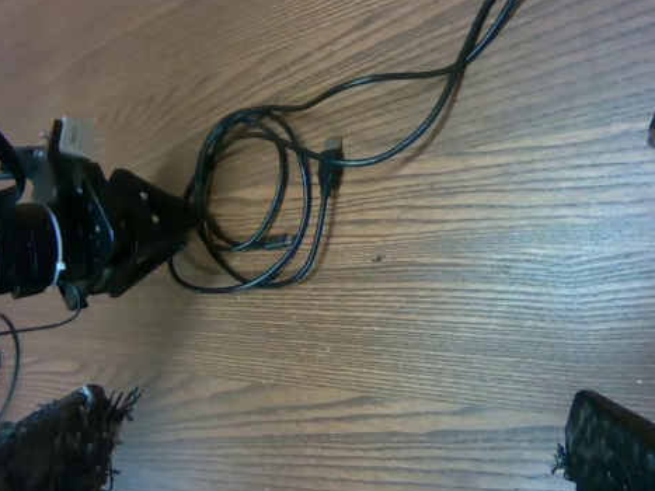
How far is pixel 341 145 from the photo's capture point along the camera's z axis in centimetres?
34.8

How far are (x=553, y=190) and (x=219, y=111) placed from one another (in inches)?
11.85

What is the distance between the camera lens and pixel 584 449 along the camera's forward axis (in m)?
0.086

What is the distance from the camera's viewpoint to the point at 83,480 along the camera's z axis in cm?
8.7

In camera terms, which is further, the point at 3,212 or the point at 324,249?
the point at 324,249

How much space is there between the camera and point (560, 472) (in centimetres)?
24.8

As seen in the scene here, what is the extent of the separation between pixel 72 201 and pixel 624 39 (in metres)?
0.358

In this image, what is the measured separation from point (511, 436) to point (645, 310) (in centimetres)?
10.4

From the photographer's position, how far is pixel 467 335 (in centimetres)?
28.3

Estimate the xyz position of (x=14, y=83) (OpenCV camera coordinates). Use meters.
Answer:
(-0.452, -0.235, 0.674)

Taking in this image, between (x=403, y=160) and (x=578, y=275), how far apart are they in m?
0.136

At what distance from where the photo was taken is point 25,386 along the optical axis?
1.887 feet

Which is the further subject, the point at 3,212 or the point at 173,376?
the point at 173,376

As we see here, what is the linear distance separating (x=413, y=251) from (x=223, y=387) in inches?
8.12

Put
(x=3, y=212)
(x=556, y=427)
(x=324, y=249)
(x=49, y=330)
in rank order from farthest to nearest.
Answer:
(x=49, y=330), (x=324, y=249), (x=3, y=212), (x=556, y=427)

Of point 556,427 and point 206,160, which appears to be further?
point 206,160

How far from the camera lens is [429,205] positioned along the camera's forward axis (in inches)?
12.00

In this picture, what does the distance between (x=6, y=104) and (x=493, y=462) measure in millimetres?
784

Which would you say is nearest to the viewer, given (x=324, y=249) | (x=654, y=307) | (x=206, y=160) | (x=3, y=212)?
(x=654, y=307)

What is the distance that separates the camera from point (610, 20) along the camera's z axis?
9.97 inches

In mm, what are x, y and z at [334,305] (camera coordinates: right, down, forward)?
(6, 44, 340)

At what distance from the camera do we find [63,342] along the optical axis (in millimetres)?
538

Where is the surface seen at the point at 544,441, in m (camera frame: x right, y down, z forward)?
(0.125, 0.112, 0.254)
